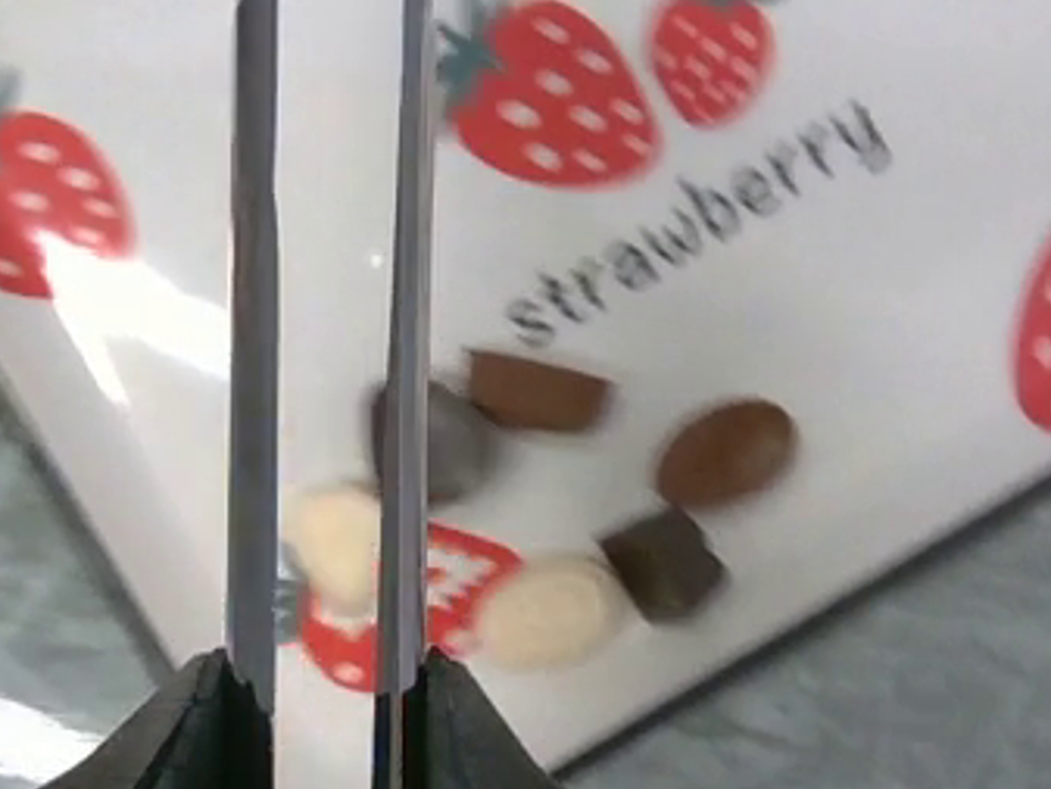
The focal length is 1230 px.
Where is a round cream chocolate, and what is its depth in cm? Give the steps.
Location: (550, 619)
Edge pixels: (478, 612), (625, 612)
Size in the image = 625 - 478 = 147 px
Actual size ~ 3.7 cm
Depth = focal length * actual size / size in the image = 1230 * 3.7 / 147 = 31.0 cm
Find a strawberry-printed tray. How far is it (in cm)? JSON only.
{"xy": [902, 120], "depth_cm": 31.7}
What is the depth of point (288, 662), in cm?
31.8
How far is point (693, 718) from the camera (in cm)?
32.4
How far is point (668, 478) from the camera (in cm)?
30.2
